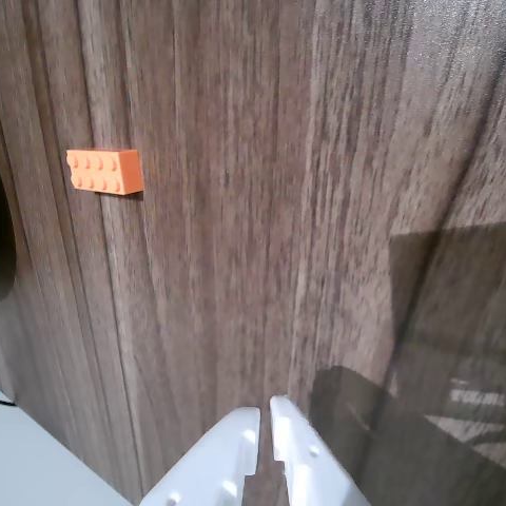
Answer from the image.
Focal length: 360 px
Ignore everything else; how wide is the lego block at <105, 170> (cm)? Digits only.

1.8

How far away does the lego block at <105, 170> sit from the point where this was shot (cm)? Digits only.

15.2

